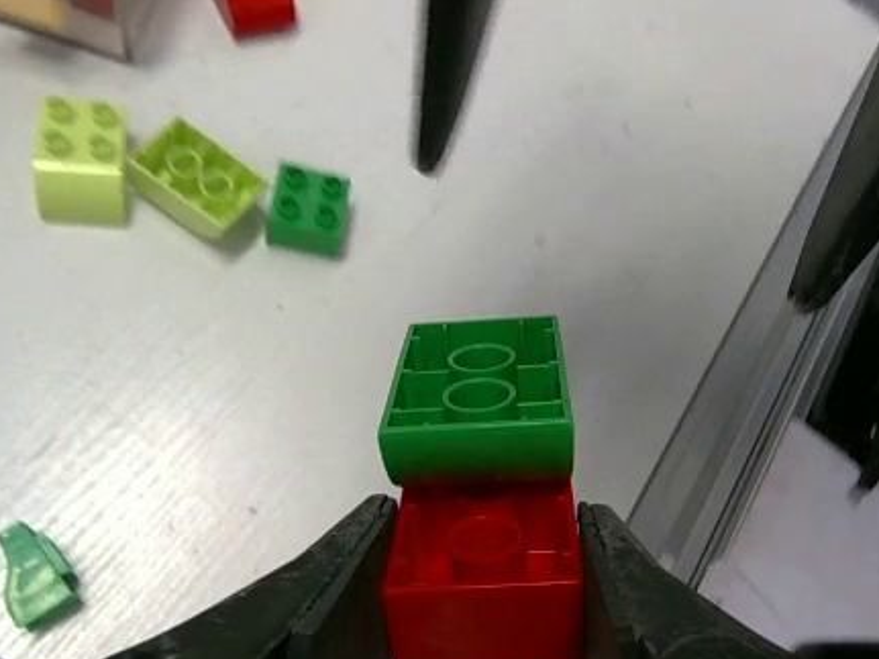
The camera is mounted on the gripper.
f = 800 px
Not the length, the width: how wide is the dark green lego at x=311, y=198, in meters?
0.032
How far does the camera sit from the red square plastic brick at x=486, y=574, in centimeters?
13.0
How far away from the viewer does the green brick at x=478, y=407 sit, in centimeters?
14.9
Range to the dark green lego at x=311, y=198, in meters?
0.347
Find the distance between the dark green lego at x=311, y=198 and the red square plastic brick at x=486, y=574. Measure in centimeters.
26.4
